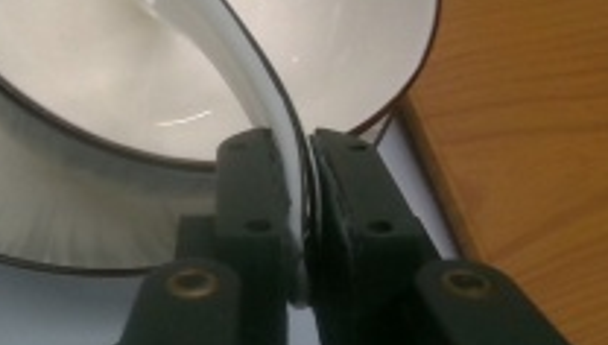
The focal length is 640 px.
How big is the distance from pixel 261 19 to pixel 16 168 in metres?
0.07

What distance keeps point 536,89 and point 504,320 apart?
7.74 inches

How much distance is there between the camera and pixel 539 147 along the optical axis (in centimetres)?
23.7

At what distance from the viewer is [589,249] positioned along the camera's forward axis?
229mm

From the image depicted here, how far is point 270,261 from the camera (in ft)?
0.26

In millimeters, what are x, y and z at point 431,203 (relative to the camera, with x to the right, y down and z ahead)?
(40, 10, 211)

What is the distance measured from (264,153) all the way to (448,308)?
0.131ft

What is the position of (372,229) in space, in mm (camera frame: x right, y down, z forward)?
(8, 7, 80)

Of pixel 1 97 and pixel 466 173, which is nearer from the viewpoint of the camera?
pixel 1 97

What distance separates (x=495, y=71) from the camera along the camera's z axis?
242mm

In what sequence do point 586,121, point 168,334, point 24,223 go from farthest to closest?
1. point 586,121
2. point 24,223
3. point 168,334

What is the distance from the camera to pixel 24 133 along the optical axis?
10.8 cm

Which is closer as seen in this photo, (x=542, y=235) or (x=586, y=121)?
(x=542, y=235)

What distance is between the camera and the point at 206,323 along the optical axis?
0.07m

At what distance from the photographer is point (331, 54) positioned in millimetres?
154

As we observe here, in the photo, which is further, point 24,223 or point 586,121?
point 586,121

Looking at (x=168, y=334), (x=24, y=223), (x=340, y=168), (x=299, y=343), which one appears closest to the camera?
(x=168, y=334)

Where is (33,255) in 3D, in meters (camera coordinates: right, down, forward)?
(-0.058, 0.018, 0.132)

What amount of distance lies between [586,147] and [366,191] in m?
0.19

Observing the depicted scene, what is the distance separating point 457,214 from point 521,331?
0.14 metres

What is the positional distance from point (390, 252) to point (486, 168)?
156mm

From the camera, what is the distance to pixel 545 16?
0.868 ft

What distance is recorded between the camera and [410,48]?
0.14 metres
